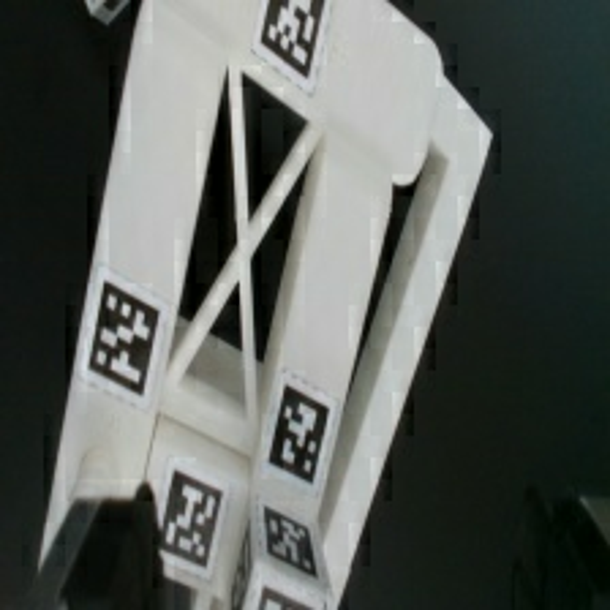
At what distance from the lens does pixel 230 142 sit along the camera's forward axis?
0.251m

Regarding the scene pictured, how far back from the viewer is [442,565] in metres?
0.314

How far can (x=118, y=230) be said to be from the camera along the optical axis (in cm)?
15.1

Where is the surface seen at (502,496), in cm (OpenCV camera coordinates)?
(14.1, 8.1, 31.6)

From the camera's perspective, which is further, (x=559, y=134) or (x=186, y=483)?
(x=559, y=134)

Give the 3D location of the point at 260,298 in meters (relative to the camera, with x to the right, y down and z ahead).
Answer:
(-0.031, -0.001, 0.265)

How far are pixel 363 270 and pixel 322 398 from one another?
0.109 feet

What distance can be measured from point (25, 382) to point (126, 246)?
0.471 ft

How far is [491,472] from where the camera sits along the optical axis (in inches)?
12.27

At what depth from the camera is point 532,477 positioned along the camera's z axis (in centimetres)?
31.9

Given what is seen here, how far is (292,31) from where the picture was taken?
0.160 meters

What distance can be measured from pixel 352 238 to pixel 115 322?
8.9 centimetres

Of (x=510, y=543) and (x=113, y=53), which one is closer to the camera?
(x=113, y=53)

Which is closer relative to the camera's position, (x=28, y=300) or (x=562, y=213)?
(x=28, y=300)

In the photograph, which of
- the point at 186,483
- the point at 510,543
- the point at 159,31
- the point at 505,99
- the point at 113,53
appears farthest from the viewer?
the point at 510,543

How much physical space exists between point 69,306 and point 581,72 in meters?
0.330

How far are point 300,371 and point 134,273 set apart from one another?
65mm

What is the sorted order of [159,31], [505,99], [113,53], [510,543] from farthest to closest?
[510,543]
[505,99]
[113,53]
[159,31]

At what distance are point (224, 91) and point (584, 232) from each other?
0.248 m

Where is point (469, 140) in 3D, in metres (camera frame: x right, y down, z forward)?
(0.091, -0.051, 0.244)

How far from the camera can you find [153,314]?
0.157 m

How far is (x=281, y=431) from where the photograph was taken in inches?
6.76

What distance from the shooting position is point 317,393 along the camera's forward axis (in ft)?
0.565
